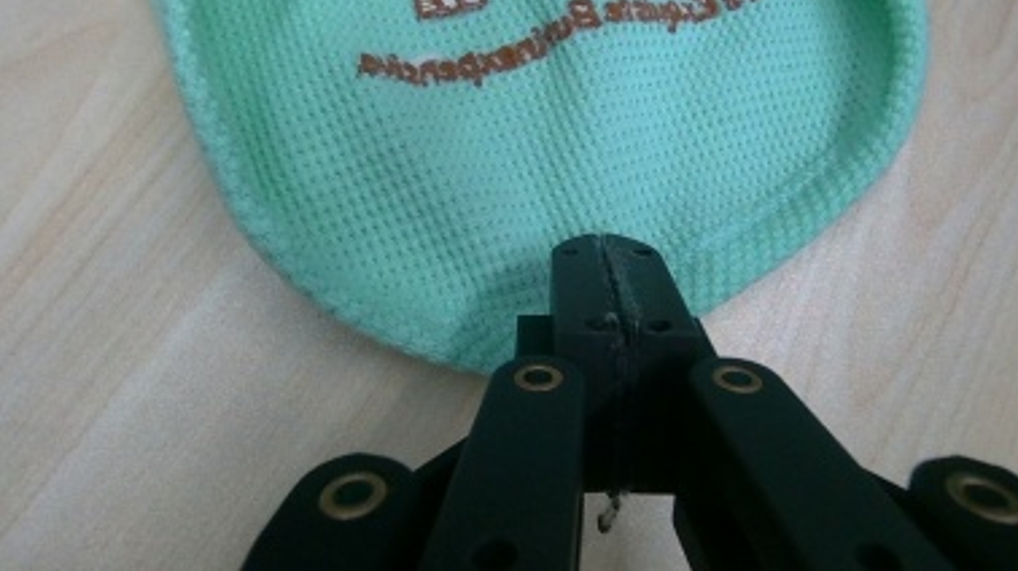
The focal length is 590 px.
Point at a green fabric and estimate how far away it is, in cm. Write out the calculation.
Pixel: (693, 136)
Edges: (206, 148), (898, 148)
Size in pixels = 898 - 206 = 692 px
Real size ≈ 13.6 cm
Depth = focal length * real size / size in pixels = 590 * 13.6 / 692 = 11.6 cm
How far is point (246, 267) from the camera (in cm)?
10.9
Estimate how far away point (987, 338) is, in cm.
12.6
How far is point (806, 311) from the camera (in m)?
0.12
